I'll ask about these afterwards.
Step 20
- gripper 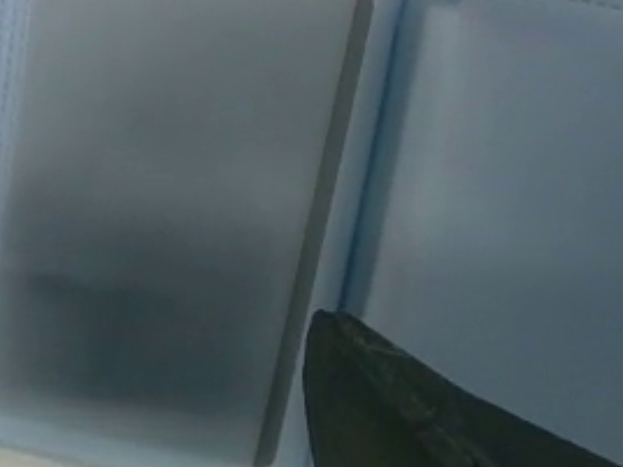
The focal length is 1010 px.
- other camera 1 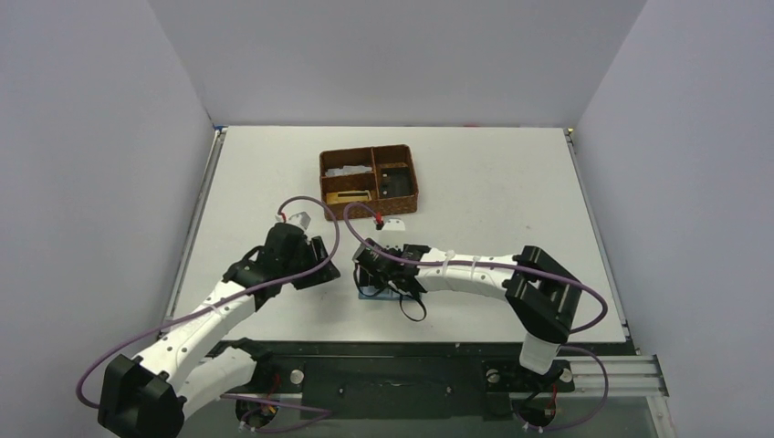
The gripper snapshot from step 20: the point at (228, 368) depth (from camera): 17.7 centimeters
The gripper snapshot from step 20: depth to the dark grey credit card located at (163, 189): 16.8 centimeters
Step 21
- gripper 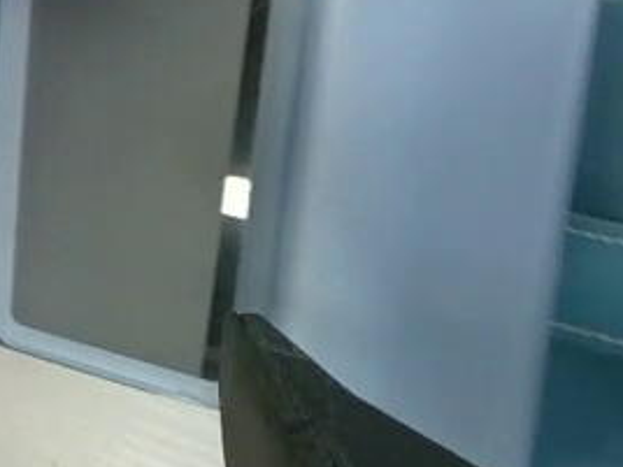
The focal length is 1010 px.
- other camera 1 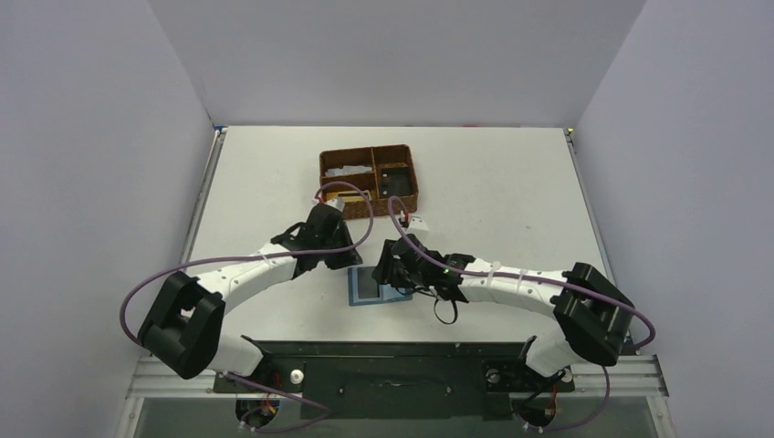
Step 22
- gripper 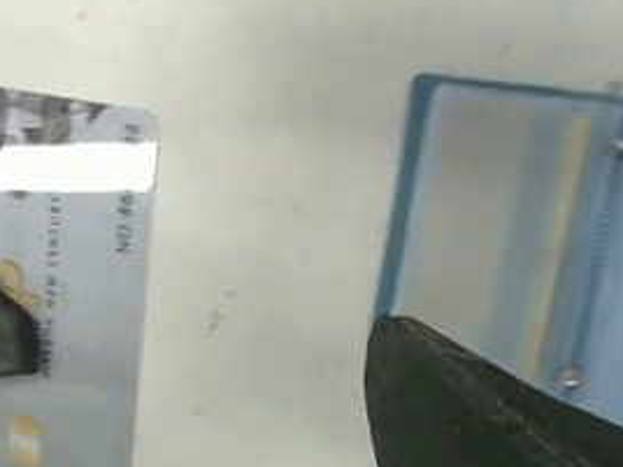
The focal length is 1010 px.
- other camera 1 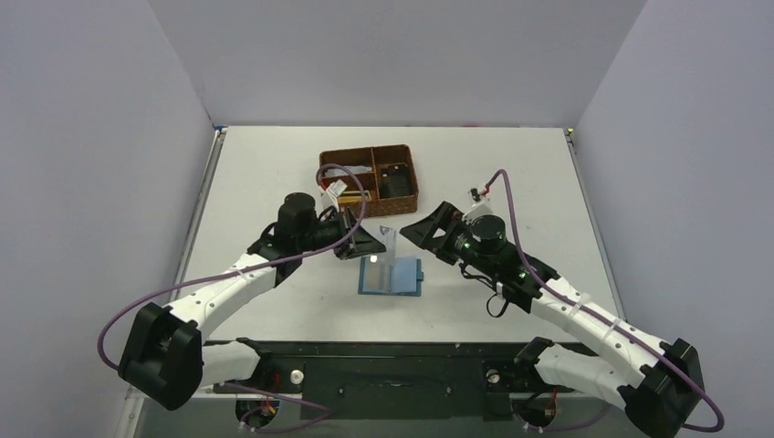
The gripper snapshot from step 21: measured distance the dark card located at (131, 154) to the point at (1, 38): 4.6 centimeters
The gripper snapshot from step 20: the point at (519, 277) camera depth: 16.4 centimeters
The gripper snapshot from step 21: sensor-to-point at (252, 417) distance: 11.2 centimeters
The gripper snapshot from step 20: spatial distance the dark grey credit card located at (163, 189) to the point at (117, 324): 2.6 centimeters
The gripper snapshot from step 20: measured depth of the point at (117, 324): 17.5 centimeters
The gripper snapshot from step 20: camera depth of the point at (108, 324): 17.5 centimeters
